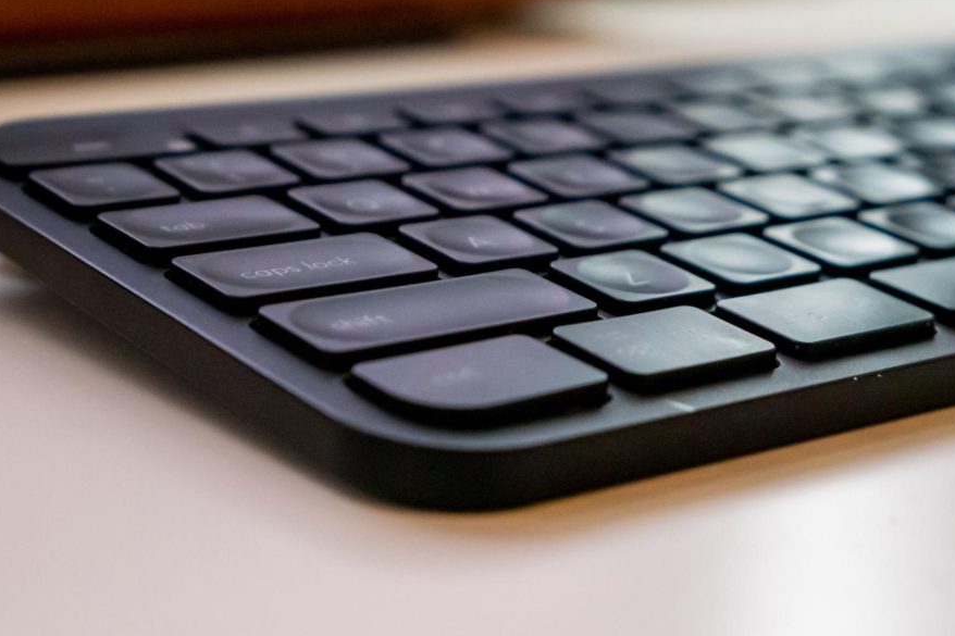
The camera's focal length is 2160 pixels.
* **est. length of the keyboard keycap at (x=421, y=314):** 3.6 cm
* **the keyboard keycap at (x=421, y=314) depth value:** 24.0 cm
